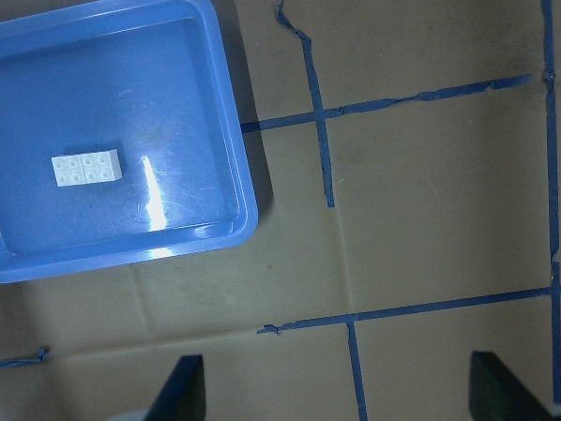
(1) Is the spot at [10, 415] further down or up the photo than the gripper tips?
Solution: down
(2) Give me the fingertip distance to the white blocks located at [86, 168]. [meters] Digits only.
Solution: 0.399
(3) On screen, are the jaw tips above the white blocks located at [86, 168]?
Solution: no
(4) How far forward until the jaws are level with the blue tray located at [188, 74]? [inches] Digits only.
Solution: 12.2
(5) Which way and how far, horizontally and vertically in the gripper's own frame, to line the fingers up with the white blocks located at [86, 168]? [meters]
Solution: left by 0.243; up by 0.069
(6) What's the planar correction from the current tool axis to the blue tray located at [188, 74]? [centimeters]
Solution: left by 13.2; up by 16.7
